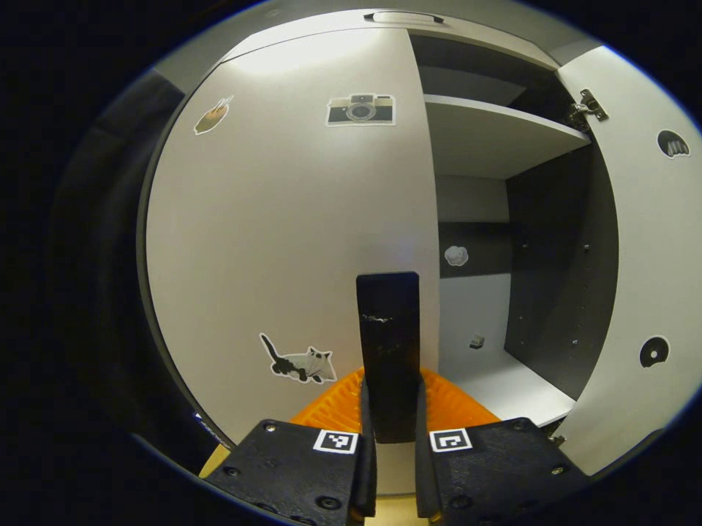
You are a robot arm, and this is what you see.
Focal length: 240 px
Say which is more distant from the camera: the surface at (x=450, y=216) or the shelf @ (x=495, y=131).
I'd go with the surface at (x=450, y=216).
